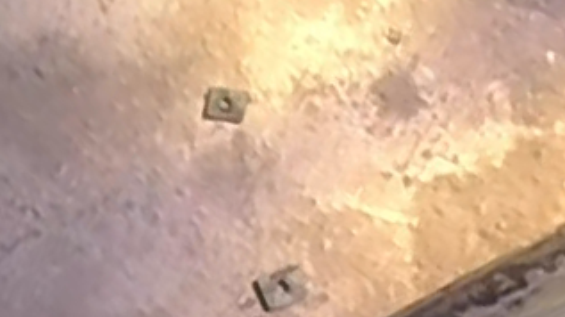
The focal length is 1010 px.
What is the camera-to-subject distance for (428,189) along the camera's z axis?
0.881 m

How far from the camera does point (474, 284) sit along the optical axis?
73.9 centimetres

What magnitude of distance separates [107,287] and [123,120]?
0.158 meters

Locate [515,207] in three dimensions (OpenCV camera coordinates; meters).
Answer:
(0.197, 0.041, 0.867)

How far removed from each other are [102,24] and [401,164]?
0.318 metres

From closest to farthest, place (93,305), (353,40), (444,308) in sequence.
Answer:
(444,308), (93,305), (353,40)

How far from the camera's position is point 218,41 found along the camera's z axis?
94.7 cm

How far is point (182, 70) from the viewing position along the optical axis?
0.934m

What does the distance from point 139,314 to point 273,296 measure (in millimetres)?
112

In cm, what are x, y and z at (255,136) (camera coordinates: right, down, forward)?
(-2.4, -2.0, 90.4)

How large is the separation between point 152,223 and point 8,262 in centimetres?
12.8

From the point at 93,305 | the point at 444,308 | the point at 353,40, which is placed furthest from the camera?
the point at 353,40

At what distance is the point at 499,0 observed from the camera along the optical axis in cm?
95.4

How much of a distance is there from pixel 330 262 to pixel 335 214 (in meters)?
0.043

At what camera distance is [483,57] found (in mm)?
932

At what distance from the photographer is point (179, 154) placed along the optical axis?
902 millimetres

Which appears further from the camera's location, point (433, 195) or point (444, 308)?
point (433, 195)

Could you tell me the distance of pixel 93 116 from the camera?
3.012ft

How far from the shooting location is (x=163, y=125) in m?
0.913

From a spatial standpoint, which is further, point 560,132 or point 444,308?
point 560,132

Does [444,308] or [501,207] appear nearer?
[444,308]

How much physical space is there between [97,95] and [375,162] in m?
0.263

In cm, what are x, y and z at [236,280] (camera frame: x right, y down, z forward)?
(-3.9, 10.2, 85.3)
